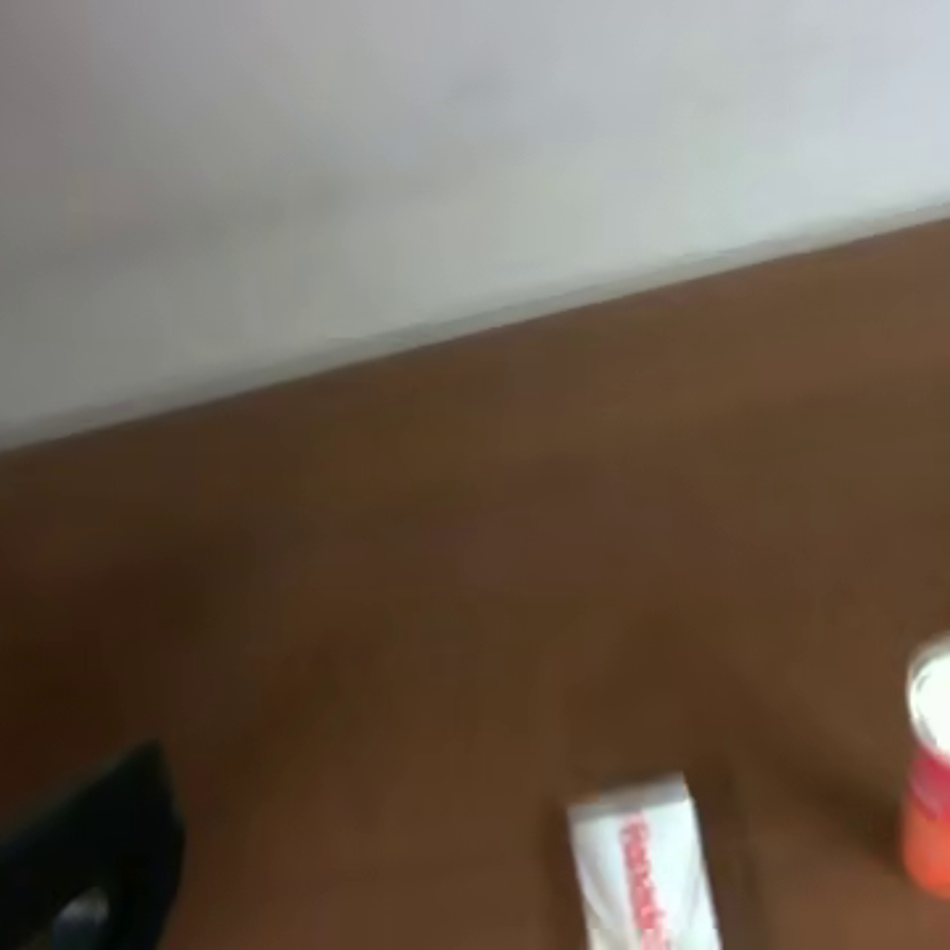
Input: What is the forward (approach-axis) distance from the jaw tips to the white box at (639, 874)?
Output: Approx. 6.1 inches.
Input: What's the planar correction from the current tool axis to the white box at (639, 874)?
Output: Right by 0.6 inches, down by 8.1 inches.
